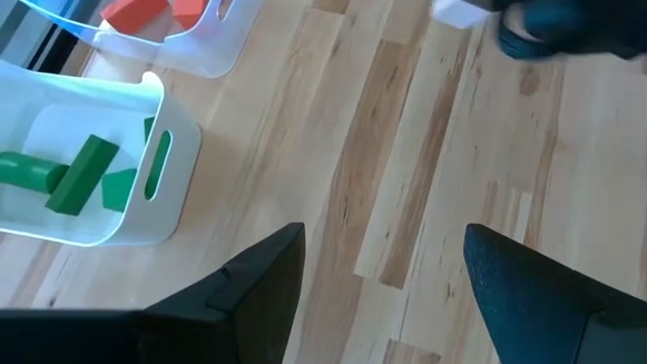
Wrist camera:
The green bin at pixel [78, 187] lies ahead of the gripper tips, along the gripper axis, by 8.1 inches.
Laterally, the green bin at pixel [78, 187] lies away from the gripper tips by 10.5 inches to the left.
